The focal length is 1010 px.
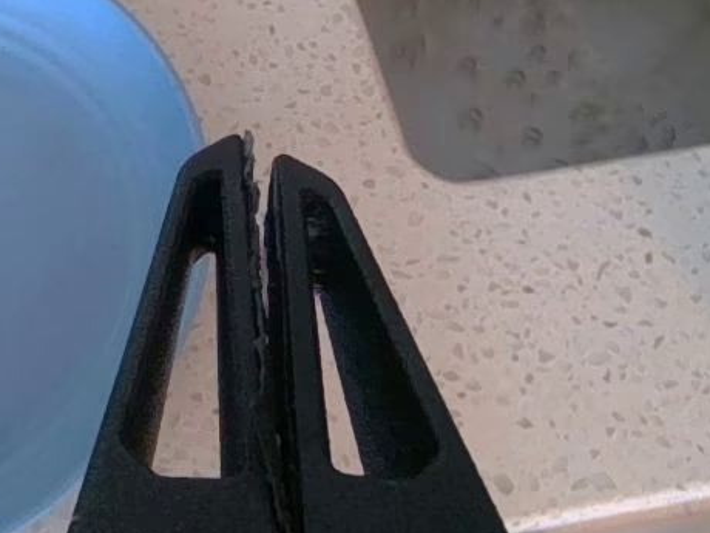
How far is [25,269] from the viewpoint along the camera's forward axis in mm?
277

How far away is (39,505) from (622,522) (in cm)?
15.5

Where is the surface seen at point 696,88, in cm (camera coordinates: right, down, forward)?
(20.0, -10.8, 65.1)

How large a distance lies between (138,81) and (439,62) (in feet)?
1.199

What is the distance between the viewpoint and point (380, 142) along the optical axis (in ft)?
1.058

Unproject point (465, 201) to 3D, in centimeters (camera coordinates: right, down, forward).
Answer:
(3.2, -2.0, 31.9)

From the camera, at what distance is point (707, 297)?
318mm

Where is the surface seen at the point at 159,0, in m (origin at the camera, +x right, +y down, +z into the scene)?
(-0.066, -0.090, 0.333)

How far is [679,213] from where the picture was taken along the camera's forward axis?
0.329 meters

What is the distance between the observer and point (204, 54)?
326mm

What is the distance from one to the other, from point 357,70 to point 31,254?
0.406ft

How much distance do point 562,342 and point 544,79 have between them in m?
0.364

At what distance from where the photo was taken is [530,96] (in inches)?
24.75

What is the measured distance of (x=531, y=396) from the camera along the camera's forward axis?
29.4cm

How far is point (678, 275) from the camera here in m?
0.319

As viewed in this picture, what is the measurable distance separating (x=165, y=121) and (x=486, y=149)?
0.348 meters

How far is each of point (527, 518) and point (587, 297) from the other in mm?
69

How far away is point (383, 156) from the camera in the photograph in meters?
0.320
